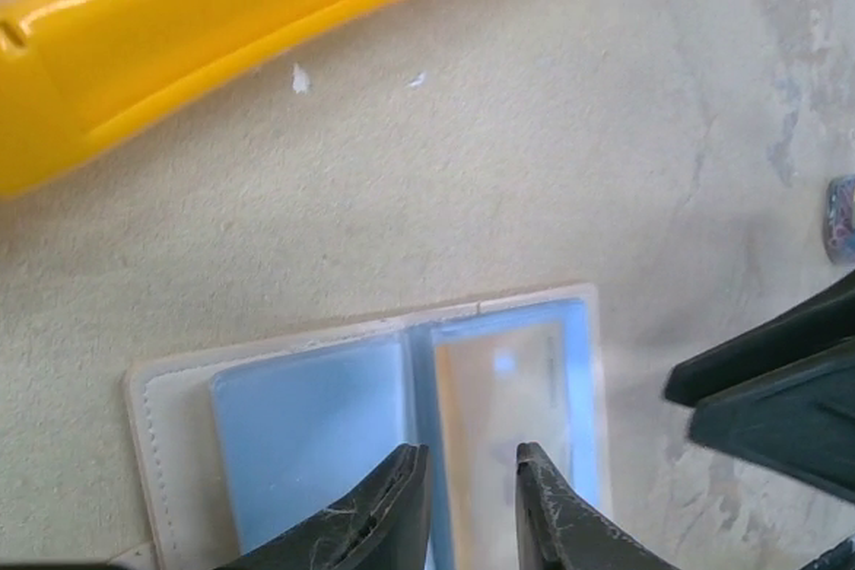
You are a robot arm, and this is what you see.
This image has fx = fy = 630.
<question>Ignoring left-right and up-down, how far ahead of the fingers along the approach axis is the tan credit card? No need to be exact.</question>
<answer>2 inches.</answer>
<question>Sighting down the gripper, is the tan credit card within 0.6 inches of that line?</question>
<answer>No.</answer>
